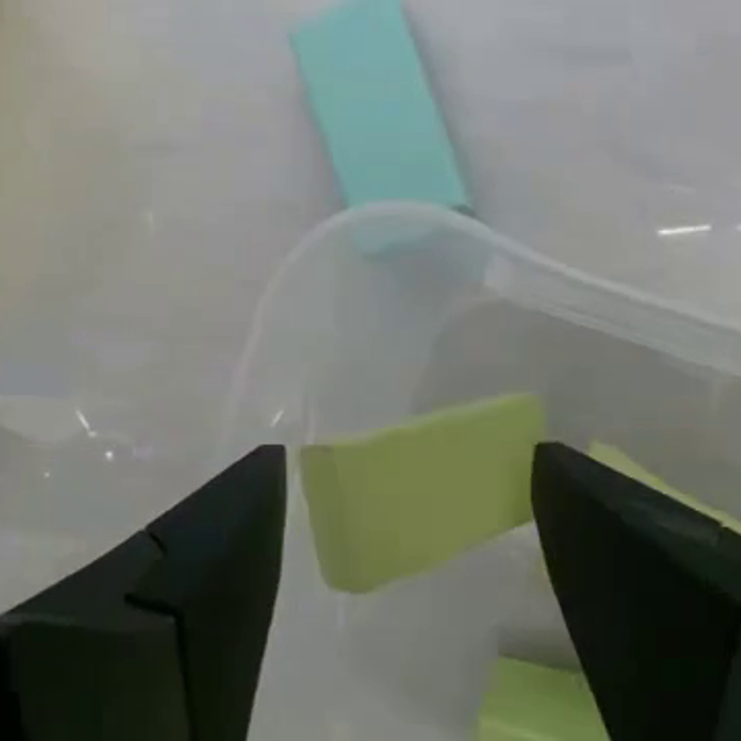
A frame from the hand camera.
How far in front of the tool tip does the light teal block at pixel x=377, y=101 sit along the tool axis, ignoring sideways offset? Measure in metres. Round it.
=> 0.09 m
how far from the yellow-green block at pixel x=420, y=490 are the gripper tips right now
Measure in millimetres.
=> 3 mm
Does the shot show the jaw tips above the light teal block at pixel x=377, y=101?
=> no
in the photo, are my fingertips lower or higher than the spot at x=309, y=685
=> higher
